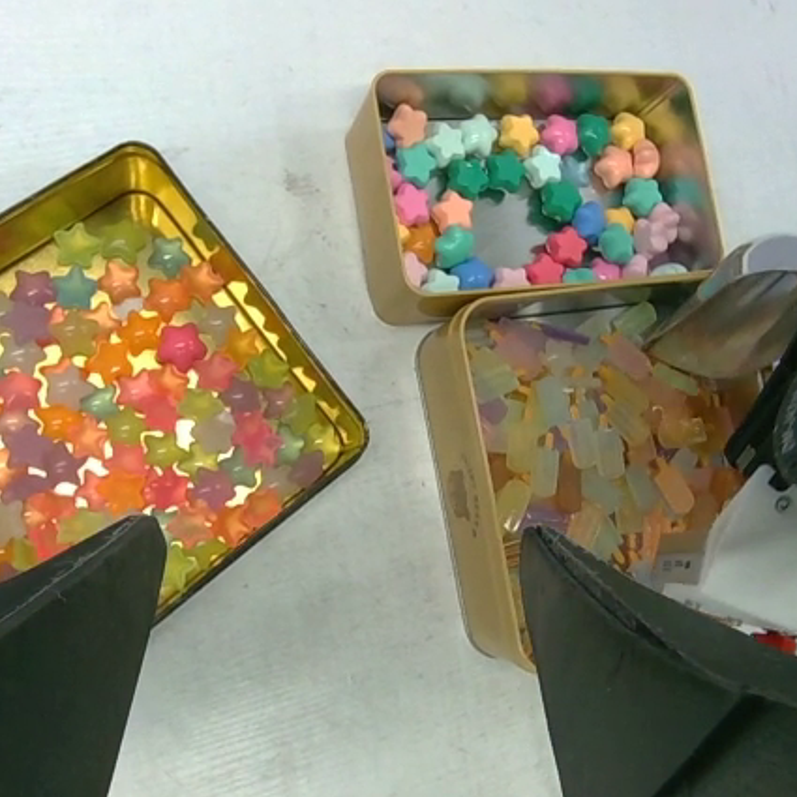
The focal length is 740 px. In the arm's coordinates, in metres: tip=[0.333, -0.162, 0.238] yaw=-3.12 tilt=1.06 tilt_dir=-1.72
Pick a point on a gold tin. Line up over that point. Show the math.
Gold tin: pixel (445, 92)
Going straight down, the gripper lands at: (239, 554)
Offset right in the image ≈ 0.100 m
Offset up in the image ≈ 0.242 m
Image right, in the arm's axes = (cos(yaw), sin(yaw)) = (cos(-3.12), sin(-3.12)) = (-1.000, -0.022)
Image up, in the arm's axes = (-sin(yaw), cos(yaw)) = (0.022, -1.000)
Move = offset right · image right + offset up · image up = 0.100 · (-1.000, -0.022) + 0.242 · (0.022, -1.000) = (-0.095, -0.244) m
New position = tip + move = (0.333, -0.162) + (-0.095, -0.244) = (0.238, -0.406) m
Distance to move = √((-0.095)² + (-0.244)²) = 0.262 m
Already lined up (within 0.02 m)? 0.262 ≥ 0.02, so no
